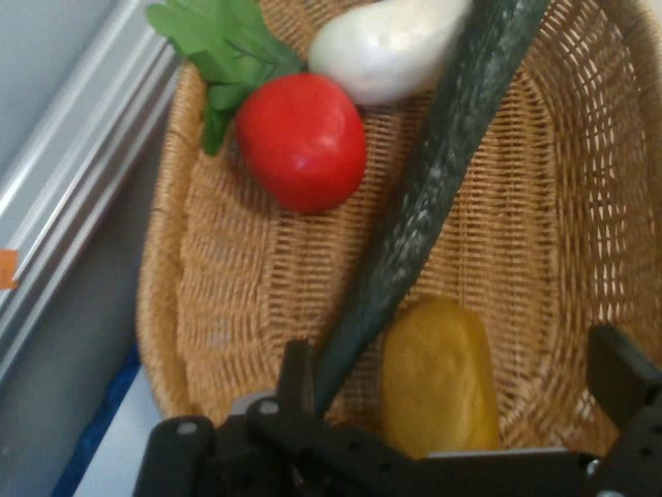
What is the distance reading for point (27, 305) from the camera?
1.233 ft

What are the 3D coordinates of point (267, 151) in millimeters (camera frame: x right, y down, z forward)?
(-35, -52, 340)

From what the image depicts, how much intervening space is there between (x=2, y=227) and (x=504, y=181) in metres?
0.301

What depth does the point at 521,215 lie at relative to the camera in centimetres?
37.2

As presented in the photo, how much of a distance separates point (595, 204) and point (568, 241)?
2.6cm

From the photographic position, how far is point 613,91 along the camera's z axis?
359 mm

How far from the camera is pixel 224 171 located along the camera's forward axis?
379 mm

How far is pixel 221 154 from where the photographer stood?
380mm

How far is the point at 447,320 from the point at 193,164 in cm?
16.8

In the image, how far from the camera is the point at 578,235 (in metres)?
0.360

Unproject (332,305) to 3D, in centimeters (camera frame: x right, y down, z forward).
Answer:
(0.0, 3.4, 36.3)

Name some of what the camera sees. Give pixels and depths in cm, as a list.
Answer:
- white vegetable (388, 46): 36.0 cm
- long dark cucumber (435, 176): 33.5 cm
- brownish-yellow potato (440, 378): 28.7 cm
- basket (228, 290): 35.7 cm
- red radish (303, 140): 33.8 cm

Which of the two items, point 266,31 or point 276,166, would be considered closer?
point 276,166

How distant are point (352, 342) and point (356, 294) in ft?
0.082

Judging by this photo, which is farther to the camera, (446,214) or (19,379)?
(19,379)

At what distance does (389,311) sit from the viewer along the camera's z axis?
1.086ft

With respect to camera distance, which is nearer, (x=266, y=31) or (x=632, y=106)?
(x=632, y=106)

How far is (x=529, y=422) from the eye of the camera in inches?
12.95
